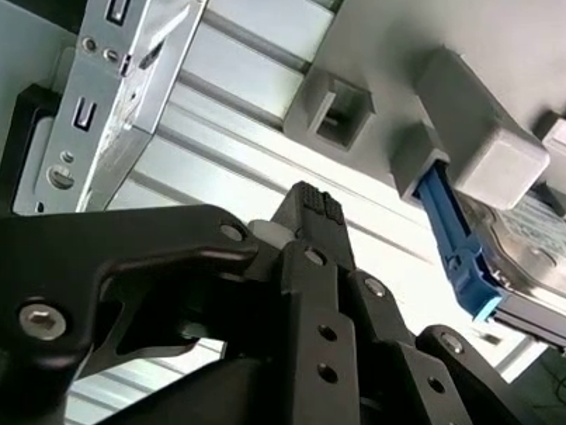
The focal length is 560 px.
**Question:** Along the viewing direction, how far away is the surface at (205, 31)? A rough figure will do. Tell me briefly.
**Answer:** The scene depth at the surface at (205, 31) is 34 centimeters.

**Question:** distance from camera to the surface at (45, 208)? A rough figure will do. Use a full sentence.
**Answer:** The estimated depth of the surface at (45, 208) from the camera is 20 centimeters.

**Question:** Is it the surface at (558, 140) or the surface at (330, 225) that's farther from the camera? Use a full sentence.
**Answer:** Between the surface at (558, 140) and the surface at (330, 225), the object deeper in the scene is the surface at (558, 140).

